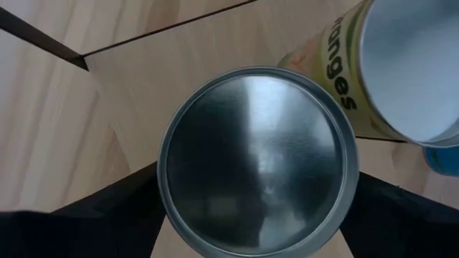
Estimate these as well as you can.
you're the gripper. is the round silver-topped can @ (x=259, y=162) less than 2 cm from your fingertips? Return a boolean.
false
